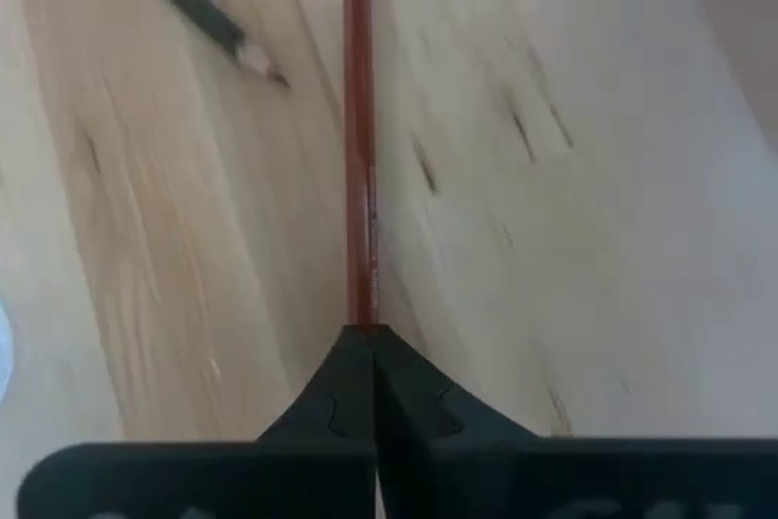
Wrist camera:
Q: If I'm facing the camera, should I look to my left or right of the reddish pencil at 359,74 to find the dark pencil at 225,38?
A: Right.
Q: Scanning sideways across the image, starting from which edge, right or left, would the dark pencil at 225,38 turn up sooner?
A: Left.
